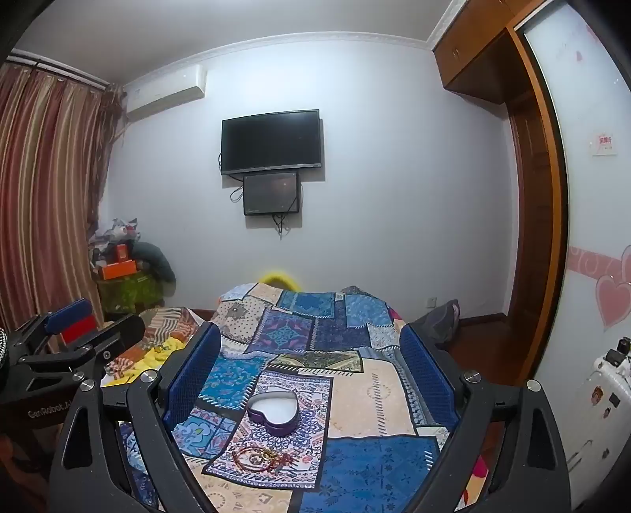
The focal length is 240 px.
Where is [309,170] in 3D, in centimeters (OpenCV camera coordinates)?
(1.5, -64.0, 164.0)

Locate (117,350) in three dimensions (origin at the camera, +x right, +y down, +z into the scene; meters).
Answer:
(-0.108, 0.051, 0.100)

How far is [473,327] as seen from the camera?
5.640ft

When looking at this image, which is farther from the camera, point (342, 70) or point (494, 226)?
point (494, 226)

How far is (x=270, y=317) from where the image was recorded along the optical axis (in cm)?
92.7

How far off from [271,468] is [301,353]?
1.512ft

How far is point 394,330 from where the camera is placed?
2.827ft

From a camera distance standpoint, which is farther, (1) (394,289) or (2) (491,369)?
(1) (394,289)

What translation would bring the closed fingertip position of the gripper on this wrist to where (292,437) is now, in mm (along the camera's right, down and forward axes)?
(-27, 269, 212)

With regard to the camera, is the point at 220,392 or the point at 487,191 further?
the point at 487,191

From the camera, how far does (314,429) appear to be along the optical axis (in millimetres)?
364

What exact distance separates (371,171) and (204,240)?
4.448ft

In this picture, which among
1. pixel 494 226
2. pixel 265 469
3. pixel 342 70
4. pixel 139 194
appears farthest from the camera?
pixel 139 194

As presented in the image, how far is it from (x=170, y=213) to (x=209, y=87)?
1.128 m

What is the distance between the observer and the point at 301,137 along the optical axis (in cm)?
152.6

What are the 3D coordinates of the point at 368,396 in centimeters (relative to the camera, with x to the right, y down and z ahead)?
(13.2, 29.4, 45.9)

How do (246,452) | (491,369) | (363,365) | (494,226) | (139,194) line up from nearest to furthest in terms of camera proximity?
(246,452), (363,365), (491,369), (494,226), (139,194)

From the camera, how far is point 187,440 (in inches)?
12.07

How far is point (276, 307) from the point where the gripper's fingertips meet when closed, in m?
0.887

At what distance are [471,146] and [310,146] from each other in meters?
1.315

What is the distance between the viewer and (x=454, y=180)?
156.1 cm

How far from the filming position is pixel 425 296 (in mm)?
1754

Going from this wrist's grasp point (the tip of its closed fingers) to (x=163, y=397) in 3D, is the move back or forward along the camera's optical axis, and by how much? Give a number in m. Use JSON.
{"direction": "back", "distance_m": 0.057}

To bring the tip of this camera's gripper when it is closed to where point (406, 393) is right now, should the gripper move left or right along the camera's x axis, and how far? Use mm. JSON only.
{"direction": "right", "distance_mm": 220}

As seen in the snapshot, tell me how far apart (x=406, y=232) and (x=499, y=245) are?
930 mm

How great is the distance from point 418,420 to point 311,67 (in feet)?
7.075

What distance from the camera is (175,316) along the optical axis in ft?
3.966
